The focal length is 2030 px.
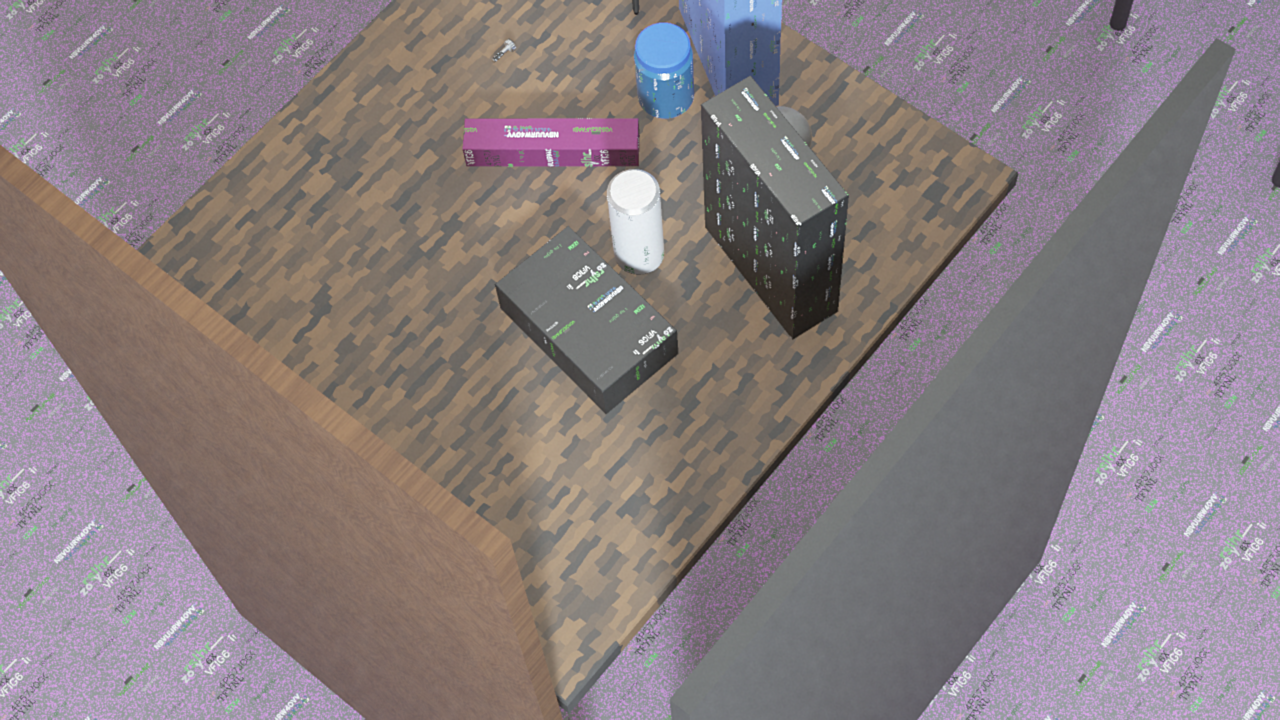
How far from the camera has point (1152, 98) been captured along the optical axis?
3.29 metres

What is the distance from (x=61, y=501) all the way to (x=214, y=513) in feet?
2.78

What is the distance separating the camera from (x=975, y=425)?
183.0cm

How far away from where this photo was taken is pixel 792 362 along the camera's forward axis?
2.08 metres

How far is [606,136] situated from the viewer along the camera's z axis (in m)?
2.17

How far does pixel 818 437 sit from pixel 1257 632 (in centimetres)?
69.0

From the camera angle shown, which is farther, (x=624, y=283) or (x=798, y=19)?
(x=798, y=19)

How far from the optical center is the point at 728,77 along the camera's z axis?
2135 mm

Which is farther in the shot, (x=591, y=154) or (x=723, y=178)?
(x=591, y=154)

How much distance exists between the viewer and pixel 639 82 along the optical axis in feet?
7.13

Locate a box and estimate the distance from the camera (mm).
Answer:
[552,142], 2168 mm

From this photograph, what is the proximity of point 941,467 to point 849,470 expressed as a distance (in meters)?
1.22

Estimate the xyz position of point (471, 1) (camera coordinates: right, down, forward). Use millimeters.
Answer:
(-191, -406, 2297)

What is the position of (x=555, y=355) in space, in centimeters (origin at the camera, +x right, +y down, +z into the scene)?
(-8.6, -0.5, 206.9)

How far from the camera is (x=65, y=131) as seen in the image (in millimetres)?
3360

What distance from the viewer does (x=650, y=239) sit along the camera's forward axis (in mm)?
2070

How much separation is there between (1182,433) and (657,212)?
129.9cm

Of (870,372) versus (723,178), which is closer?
(723,178)
